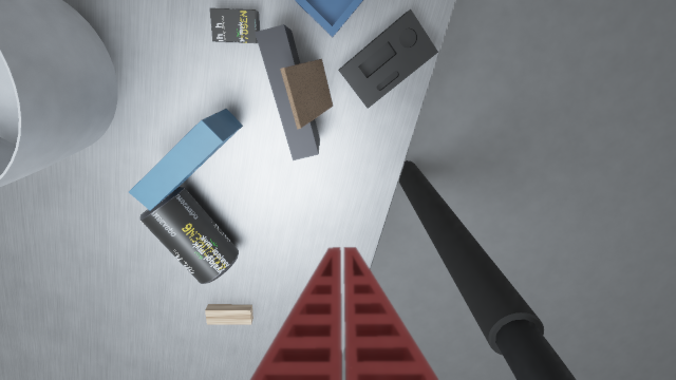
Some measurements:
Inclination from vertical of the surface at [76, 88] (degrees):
2
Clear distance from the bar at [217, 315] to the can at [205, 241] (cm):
7
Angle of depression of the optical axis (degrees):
69
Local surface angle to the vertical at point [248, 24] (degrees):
90
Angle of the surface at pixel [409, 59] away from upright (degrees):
90
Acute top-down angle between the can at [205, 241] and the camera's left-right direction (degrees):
57
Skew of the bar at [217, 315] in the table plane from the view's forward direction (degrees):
85
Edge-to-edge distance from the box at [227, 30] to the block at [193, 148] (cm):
8
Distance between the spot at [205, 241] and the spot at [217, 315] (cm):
16
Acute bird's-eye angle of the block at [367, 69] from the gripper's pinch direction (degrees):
38
